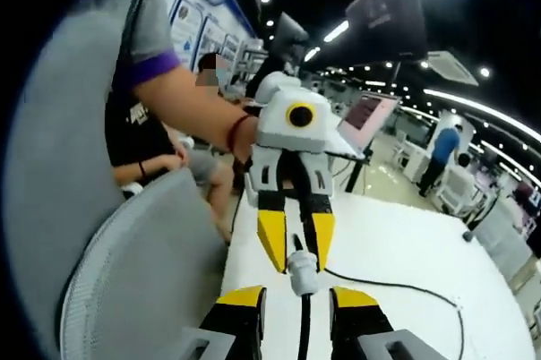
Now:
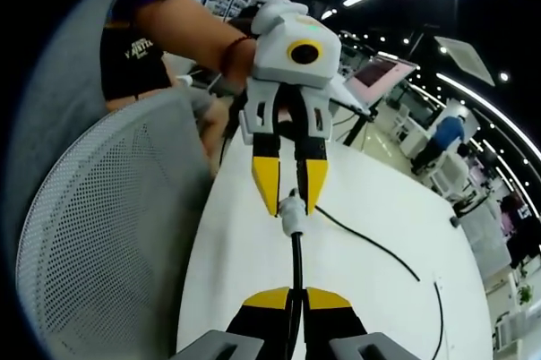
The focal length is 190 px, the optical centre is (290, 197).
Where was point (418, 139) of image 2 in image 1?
[420, 161]
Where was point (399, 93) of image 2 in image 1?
[393, 119]
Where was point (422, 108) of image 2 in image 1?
[417, 128]
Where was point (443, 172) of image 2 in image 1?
[450, 187]
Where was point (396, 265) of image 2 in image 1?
[410, 298]
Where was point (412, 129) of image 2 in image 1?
[412, 152]
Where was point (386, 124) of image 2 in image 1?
[386, 153]
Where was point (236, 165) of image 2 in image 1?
[246, 230]
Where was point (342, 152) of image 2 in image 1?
[346, 201]
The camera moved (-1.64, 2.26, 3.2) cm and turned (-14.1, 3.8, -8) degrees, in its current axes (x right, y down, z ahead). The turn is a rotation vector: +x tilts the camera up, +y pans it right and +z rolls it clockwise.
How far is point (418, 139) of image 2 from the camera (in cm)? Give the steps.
Match in image 1: (420, 161)
Lens distortion: too large to triangulate
Depth by eye ~ 294.1 cm
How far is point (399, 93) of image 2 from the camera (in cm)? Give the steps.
Match in image 1: (393, 119)
Lens distortion: too large to triangulate
Depth by eye ~ 440.9 cm
